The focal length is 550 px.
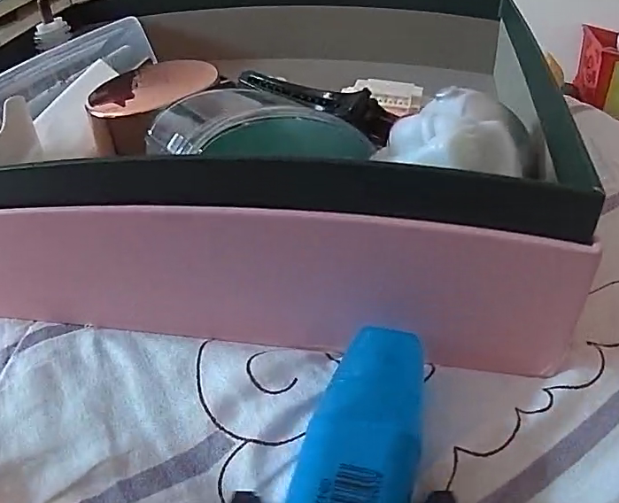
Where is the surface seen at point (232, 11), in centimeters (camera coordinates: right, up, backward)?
(-4.9, 15.4, -32.1)

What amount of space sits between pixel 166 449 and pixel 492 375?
0.088 m

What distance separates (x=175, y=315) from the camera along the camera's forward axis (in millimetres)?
152

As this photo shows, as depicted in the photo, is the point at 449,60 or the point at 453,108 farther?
the point at 449,60

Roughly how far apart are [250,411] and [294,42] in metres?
0.258

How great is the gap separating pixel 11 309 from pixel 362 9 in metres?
0.251

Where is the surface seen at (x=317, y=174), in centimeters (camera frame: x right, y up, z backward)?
(0.2, 1.7, -11.8)

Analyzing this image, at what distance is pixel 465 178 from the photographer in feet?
0.365

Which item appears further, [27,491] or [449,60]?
[449,60]

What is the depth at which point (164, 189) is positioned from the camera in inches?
5.00

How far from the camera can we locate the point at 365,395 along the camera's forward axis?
0.117 meters

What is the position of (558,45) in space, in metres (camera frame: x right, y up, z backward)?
(0.569, 0.520, -1.145)

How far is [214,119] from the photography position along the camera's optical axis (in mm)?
148

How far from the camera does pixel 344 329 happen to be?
5.59 inches

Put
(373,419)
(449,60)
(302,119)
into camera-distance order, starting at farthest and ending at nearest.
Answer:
(449,60) → (302,119) → (373,419)

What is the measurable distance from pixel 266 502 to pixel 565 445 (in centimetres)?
7.5

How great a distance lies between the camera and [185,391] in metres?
0.141

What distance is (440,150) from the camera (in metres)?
0.134

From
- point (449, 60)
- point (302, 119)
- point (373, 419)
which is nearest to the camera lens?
point (373, 419)

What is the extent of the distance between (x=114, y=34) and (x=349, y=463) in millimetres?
245

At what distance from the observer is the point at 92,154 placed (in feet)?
0.602

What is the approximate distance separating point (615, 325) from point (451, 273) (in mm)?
69

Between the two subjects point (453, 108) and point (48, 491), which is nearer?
point (48, 491)
